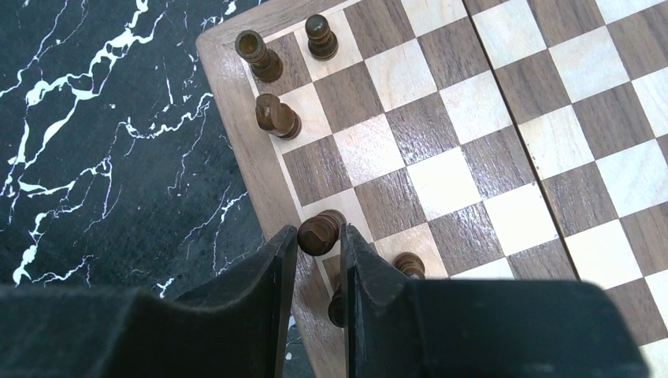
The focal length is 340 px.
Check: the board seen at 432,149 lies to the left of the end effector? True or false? False
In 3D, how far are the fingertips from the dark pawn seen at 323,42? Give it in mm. 94 millimetres from the fingertips.
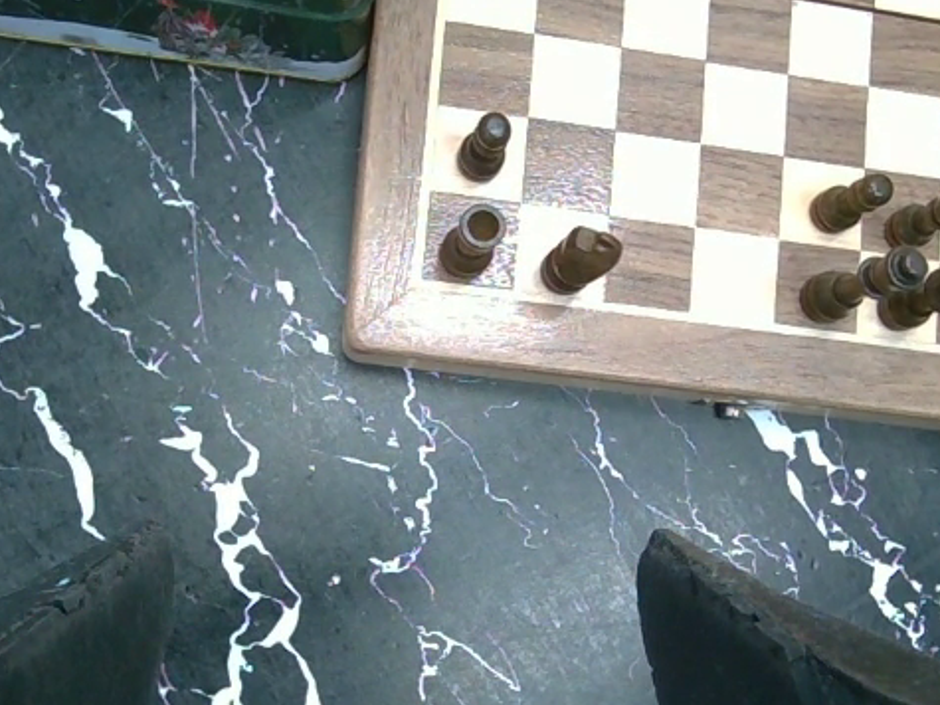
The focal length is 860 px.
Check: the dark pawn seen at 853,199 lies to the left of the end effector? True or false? False
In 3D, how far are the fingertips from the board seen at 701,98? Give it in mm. 224 millimetres from the fingertips.
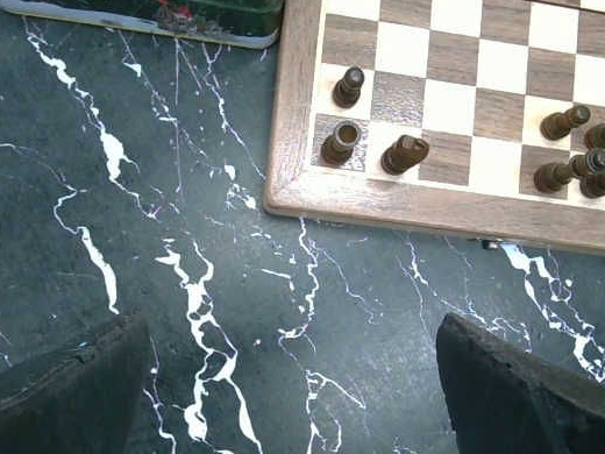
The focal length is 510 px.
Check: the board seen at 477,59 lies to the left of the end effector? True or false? False
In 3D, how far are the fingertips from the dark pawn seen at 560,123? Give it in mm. 223 millimetres from the fingertips.
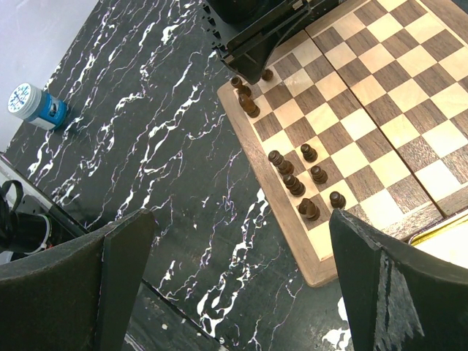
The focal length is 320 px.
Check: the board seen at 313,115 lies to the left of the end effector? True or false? False
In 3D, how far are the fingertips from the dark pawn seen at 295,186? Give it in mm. 183 millimetres from the fingertips.
